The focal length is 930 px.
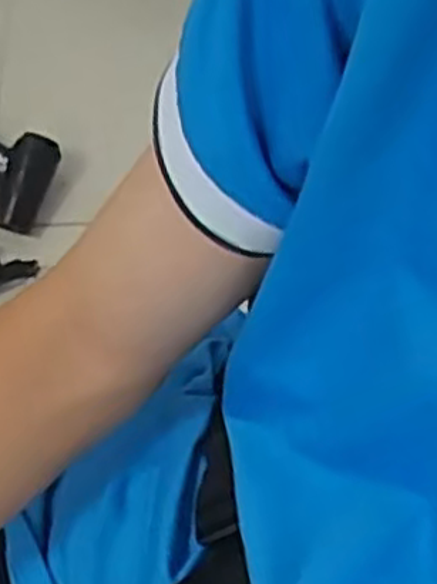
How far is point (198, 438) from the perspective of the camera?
1.420 ft

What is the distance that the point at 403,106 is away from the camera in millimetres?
246

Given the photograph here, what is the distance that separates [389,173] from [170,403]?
227 millimetres

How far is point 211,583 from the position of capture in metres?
0.369

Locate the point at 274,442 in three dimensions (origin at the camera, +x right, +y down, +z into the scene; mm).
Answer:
(22, 59, 370)

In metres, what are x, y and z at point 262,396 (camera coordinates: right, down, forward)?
(0.017, 0.040, 0.361)

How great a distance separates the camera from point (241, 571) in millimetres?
370

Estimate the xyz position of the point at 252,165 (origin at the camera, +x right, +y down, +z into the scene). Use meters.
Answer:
(0.011, -0.040, 0.293)

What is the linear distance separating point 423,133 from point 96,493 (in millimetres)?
278

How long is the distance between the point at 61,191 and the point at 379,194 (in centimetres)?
97.0

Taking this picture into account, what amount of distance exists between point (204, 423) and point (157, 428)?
27 mm

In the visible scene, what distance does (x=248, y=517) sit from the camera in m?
0.379

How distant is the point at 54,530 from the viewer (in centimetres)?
46.5

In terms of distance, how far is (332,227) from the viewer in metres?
0.284

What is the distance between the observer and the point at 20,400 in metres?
0.394

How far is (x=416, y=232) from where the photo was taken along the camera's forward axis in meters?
0.267
